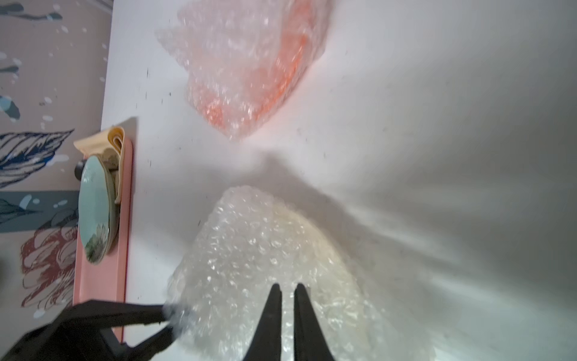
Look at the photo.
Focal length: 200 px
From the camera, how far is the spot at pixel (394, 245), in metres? 0.131
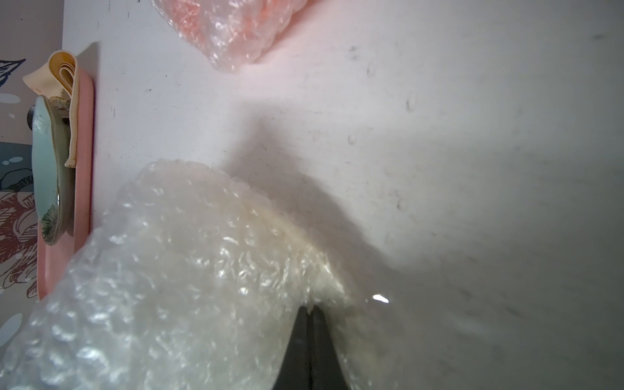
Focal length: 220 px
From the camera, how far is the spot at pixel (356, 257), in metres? 0.091
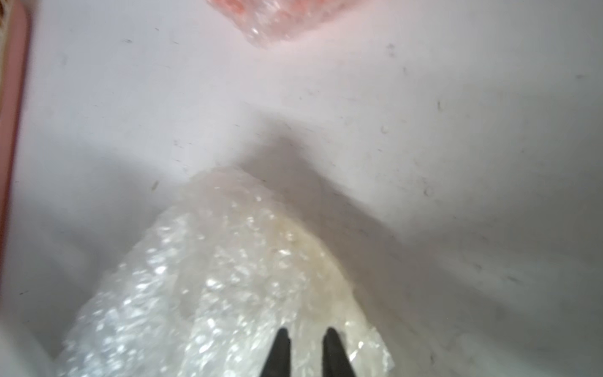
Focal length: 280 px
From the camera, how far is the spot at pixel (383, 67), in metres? 0.123
